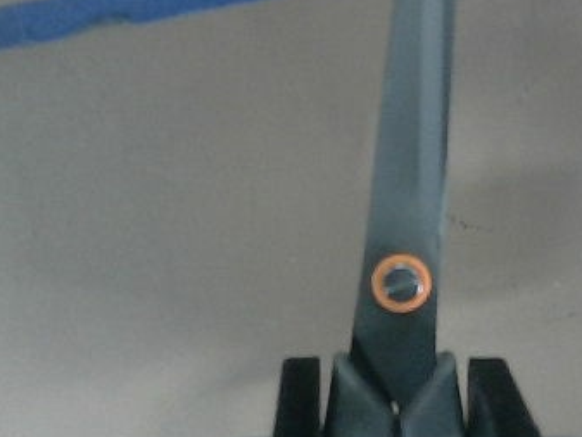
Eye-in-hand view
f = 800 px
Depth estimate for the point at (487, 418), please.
Roughly 138 mm.
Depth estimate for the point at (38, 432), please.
Roughly 234 mm.
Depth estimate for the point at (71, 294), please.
Roughly 222 mm.
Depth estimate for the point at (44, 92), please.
Roughly 206 mm.
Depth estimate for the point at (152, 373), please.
Roughly 226 mm.
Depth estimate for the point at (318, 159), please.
Roughly 205 mm.
